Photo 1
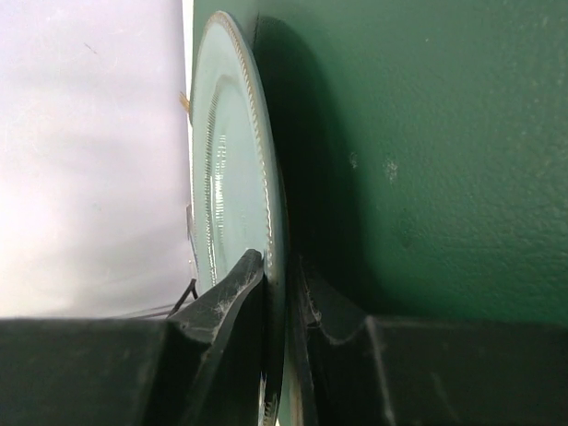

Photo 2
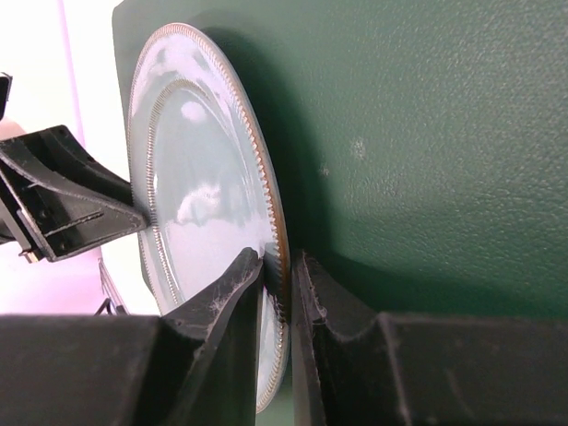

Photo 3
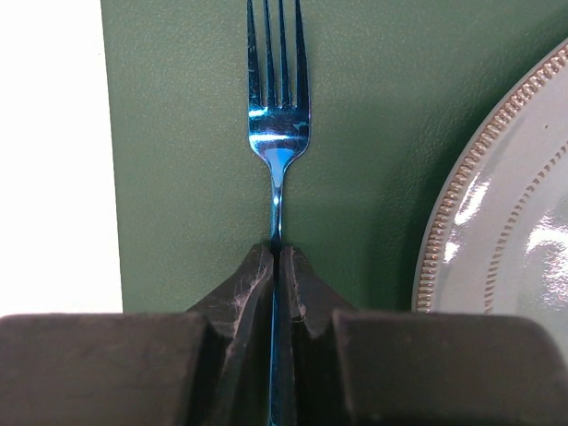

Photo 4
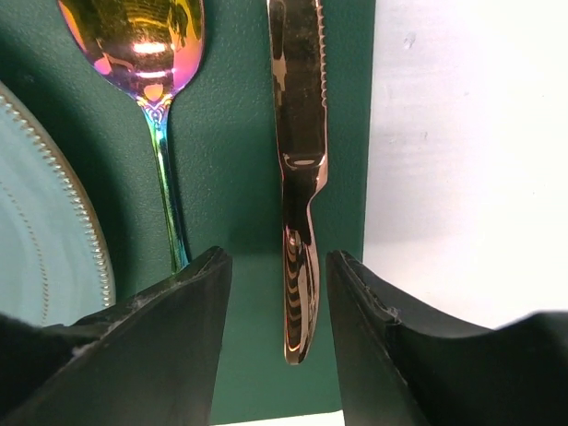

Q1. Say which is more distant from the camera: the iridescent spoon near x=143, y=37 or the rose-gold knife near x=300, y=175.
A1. The rose-gold knife

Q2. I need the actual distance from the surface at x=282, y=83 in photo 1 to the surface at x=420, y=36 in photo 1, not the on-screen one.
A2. 96 mm

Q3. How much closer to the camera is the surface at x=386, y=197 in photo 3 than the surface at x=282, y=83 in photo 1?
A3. 27 mm

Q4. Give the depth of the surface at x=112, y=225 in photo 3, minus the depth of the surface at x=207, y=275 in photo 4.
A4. 49 mm

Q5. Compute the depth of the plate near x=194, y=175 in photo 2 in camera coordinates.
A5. 218 mm

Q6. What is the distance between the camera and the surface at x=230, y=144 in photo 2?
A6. 171 mm

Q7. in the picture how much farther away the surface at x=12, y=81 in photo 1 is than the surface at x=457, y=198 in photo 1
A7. 406 mm

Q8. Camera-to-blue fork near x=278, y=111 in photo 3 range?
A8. 137 mm

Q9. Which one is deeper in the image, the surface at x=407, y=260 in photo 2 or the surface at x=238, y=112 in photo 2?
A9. The surface at x=238, y=112 in photo 2

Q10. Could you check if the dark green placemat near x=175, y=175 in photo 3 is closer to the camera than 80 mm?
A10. Nope

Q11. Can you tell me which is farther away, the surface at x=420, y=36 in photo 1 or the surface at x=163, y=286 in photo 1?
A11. The surface at x=163, y=286 in photo 1

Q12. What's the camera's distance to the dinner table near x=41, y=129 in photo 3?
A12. 151 mm

